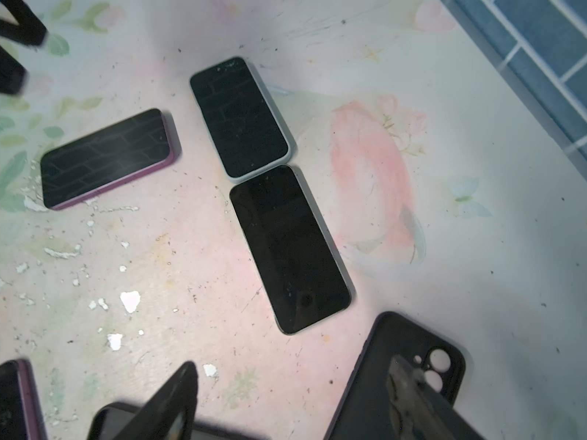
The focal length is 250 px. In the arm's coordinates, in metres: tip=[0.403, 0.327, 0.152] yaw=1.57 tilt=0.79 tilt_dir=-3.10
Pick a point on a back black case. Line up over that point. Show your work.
Back black case: at (372, 375)
Where the gripper would land: (292, 341)
Gap right in the image: about 0.067 m
Gap up in the image: about -0.025 m
Image right, in the arm's axes = (cos(yaw), sin(yaw)) = (cos(1.57), sin(1.57)) = (0.001, 1.000)
Image up, in the arm's axes = (-sin(yaw), cos(yaw)) = (-1.000, 0.001)
Move = gap right * image right + gap up * image up = 0.067 * (0.001, 1.000) + (-0.025) * (-1.000, 0.001) = (0.025, 0.067) m
Target = tip + move = (0.403, 0.327) + (0.025, 0.067) = (0.428, 0.394) m
Length of the move = sqrt(0.025^2 + 0.067^2) = 0.072 m
Lined up to begin with (within 0.02 m)? 0.072 >= 0.02, so no
